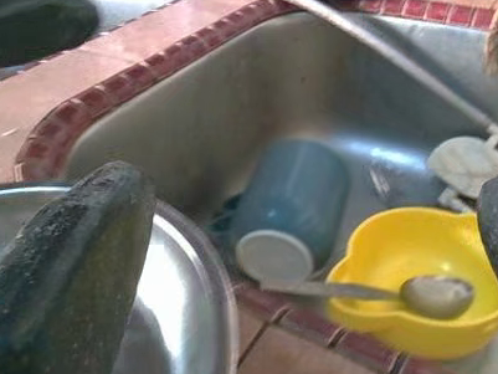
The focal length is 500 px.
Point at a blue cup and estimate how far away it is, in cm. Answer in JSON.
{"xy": [287, 220], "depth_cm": 35.4}
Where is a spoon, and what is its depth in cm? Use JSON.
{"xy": [436, 296], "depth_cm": 33.3}
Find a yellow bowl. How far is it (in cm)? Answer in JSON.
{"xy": [400, 245], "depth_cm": 35.6}
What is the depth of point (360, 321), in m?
0.30
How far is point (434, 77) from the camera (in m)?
0.44
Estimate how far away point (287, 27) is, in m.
0.46
